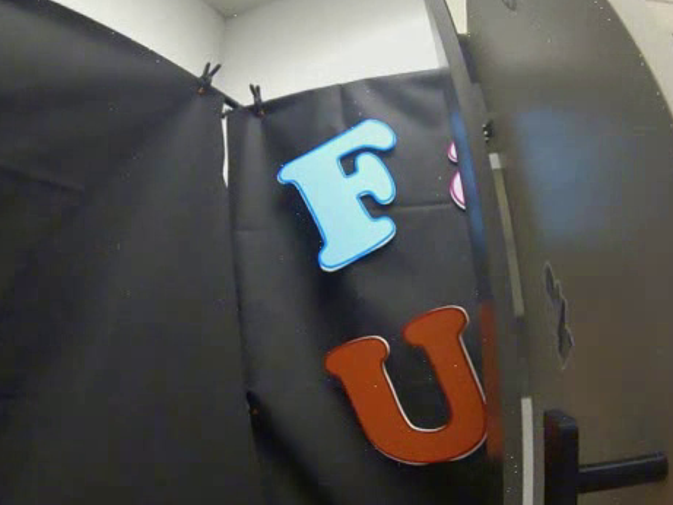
The z-distance from the camera to pixel (x=22, y=418) is 46 cm.
The z-distance from the camera to pixel (x=51, y=348) is 53 cm.
The z-distance from the camera to pixel (x=105, y=313) is 62 cm.
The z-distance from the camera to pixel (x=307, y=50) is 130 cm.
The z-distance from the camera to pixel (x=485, y=266) is 35 cm.
The z-distance from the camera to pixel (x=168, y=358) is 72 cm.
